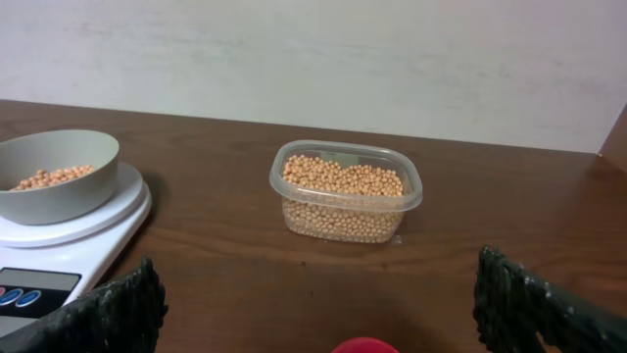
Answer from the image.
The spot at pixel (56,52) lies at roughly 22 in from the camera.
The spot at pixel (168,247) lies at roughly 13 in from the camera.
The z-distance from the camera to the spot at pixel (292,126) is 24 in.
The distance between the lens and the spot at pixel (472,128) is 24 in.
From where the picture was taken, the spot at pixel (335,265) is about 13 in away.
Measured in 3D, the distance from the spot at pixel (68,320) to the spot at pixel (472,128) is 26 in.
